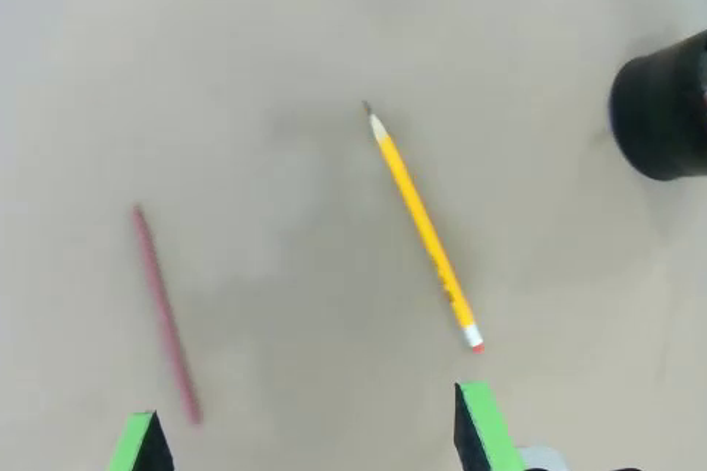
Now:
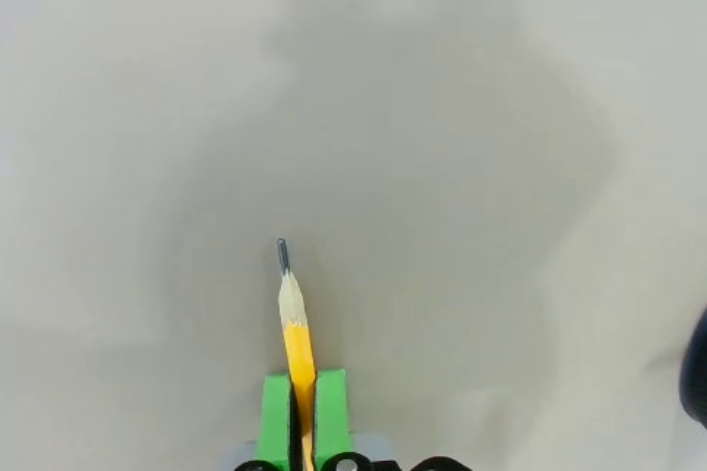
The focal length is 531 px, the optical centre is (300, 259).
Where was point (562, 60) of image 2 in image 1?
[463, 6]
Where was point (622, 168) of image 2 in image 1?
[513, 41]
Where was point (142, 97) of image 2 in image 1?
[295, 67]
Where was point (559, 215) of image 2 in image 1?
[492, 70]
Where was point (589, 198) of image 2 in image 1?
[503, 59]
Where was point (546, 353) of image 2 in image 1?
[522, 142]
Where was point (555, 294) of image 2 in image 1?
[510, 109]
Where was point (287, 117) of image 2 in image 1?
[359, 60]
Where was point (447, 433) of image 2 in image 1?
[491, 205]
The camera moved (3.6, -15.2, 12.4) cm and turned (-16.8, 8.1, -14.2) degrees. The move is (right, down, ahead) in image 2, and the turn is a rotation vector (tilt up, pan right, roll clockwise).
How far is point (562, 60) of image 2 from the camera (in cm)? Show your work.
Match in image 1: (463, 6)
Lens distortion: too large to triangulate
Estimated depth: about 12.0 cm
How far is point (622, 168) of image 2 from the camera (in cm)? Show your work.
Match in image 1: (513, 41)
Lens distortion: too large to triangulate
Estimated depth: about 13.0 cm
